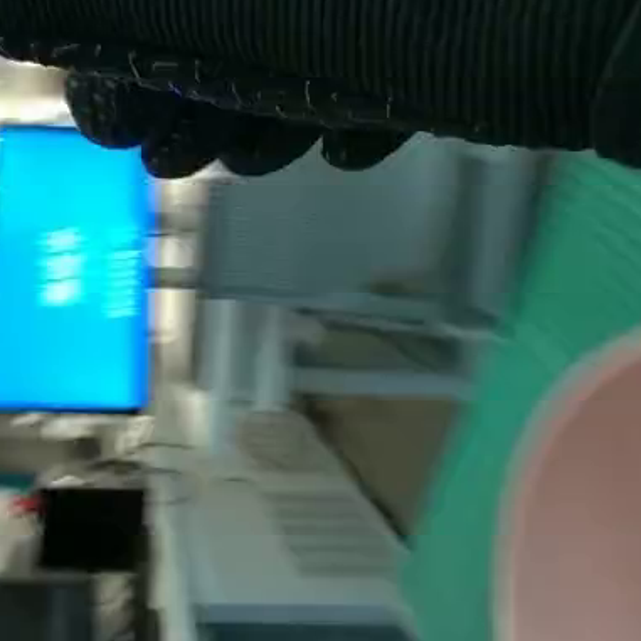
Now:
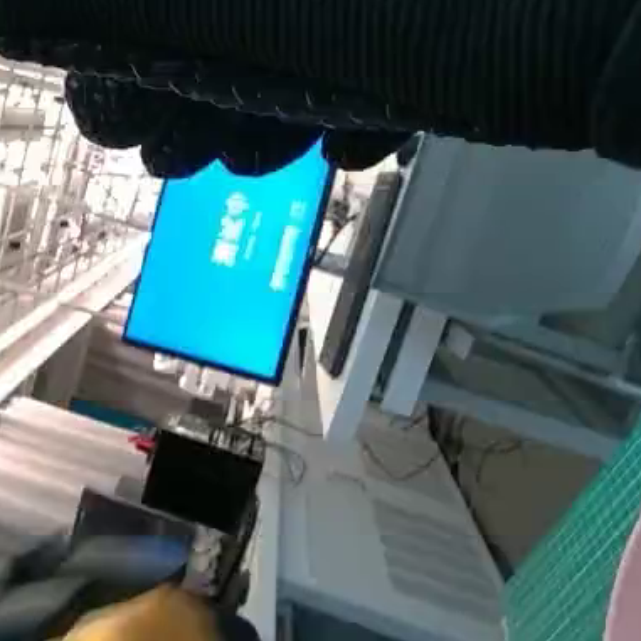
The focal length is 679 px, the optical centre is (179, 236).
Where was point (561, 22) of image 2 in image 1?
on the gripper
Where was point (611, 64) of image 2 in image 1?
on the gripper
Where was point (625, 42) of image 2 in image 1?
on the gripper
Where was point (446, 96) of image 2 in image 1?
on the gripper
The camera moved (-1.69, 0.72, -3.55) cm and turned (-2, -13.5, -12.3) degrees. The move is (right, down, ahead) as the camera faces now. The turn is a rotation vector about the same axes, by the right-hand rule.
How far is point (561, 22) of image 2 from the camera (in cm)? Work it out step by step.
In image 1: it moves with the camera, so can't triangulate
Depth by eye ≈ 5.2 cm
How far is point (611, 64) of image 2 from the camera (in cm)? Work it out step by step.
In image 1: it moves with the camera, so can't triangulate
Depth by eye ≈ 5.1 cm
